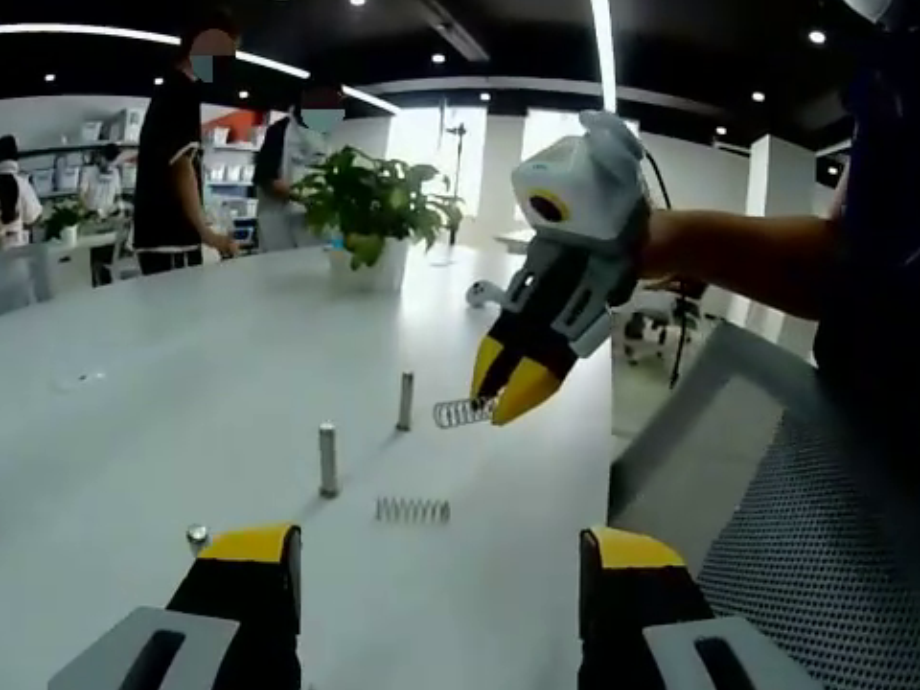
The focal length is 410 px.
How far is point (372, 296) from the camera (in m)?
0.88
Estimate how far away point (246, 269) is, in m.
1.07
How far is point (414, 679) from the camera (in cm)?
15.2
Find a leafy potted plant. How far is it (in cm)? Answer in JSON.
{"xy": [367, 202], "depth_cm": 78.3}
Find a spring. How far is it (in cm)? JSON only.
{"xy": [391, 508], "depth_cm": 27.7}
